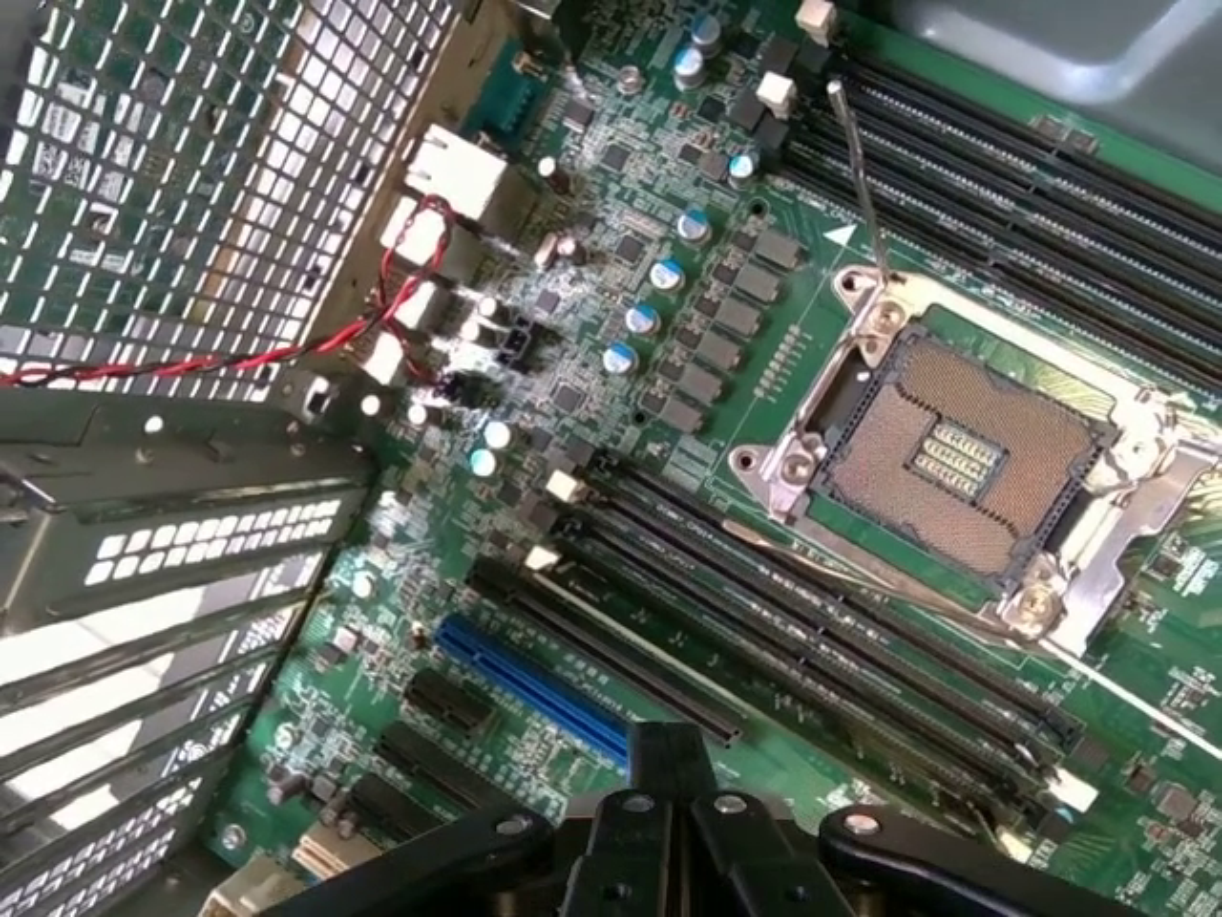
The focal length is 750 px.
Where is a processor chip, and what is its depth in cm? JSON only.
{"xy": [957, 457], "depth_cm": 19.9}
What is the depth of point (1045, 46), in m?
0.183
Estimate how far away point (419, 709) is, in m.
0.236
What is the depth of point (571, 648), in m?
0.213
